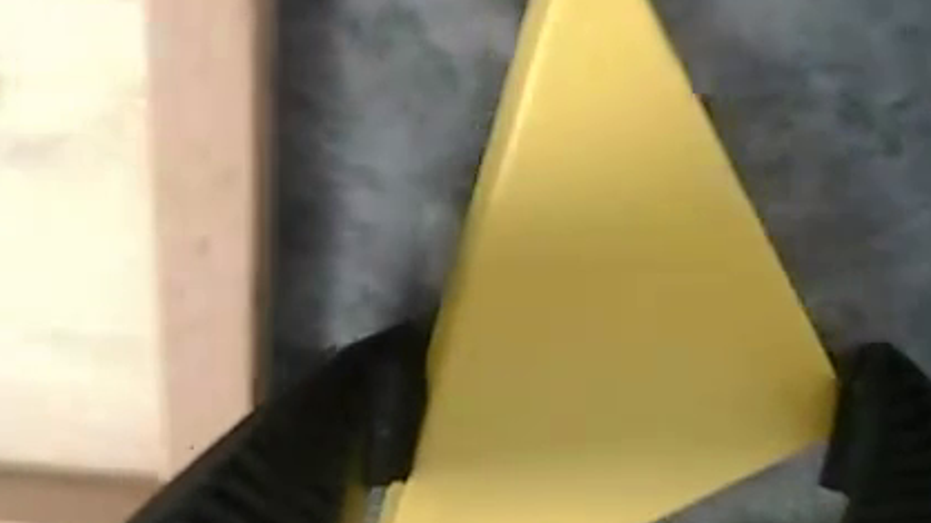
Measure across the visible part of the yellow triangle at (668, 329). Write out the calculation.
Physical size: about 4.4 cm
Opposite edges: (454, 269), (831, 376)
Size in the image = sqrt((831 - 454)^2 + (376 - 269)^2) = 392 px
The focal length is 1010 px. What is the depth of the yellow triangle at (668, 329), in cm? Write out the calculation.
Distance = focal length * physical size / size in the image = 1010 * 4.4 / 392 = 11.3 cm
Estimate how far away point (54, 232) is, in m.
0.111
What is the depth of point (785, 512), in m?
0.128
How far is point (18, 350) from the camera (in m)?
0.118
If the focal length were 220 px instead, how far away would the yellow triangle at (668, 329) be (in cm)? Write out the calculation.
Distance = focal length * physical size / size in the image = 220 * 4.4 / 392 = 2.5 cm
